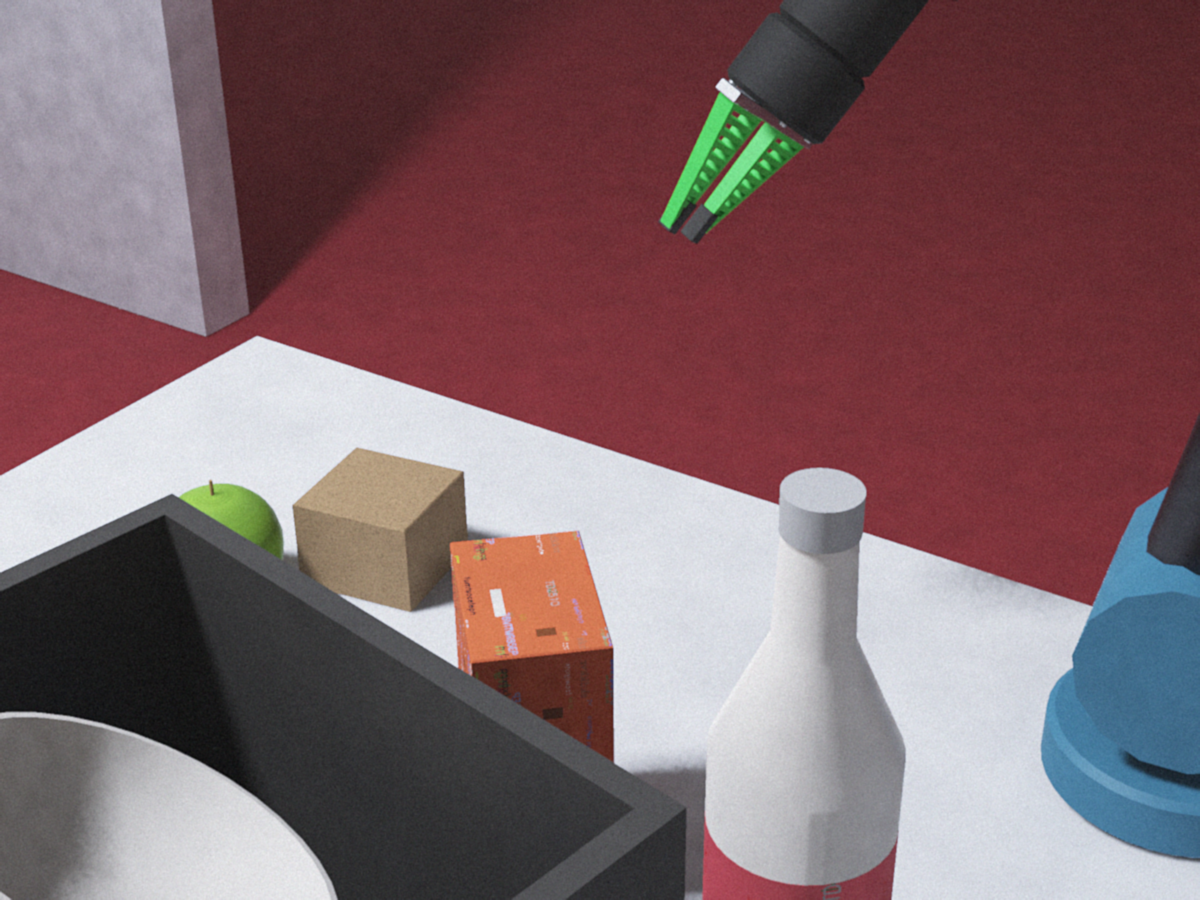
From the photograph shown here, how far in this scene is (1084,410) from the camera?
2.682 metres

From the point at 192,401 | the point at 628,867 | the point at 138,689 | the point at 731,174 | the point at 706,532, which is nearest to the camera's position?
the point at 628,867

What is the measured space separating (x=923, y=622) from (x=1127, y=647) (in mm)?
218

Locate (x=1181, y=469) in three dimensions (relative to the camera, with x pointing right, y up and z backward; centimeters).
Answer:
(27.8, -0.9, -83.9)

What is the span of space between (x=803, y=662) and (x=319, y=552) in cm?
50.7

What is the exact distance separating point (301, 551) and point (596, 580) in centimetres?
18.4

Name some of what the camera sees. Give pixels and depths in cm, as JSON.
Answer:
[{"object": "box", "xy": [381, 527], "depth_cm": 104.6}]

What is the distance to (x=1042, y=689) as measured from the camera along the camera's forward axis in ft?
3.281

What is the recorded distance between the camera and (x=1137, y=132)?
373.5 cm

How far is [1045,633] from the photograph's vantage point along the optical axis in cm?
104.7

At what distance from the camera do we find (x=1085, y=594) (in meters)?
2.259

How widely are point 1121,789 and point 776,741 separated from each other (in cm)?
31.4

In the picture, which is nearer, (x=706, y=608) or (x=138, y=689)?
(x=138, y=689)

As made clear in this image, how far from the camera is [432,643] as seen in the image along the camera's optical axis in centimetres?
104.3

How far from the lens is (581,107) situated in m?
3.902

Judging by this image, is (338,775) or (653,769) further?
(653,769)

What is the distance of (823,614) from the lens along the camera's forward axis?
624 millimetres

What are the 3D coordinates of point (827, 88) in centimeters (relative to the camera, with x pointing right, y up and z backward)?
(11.3, 17.9, -86.8)
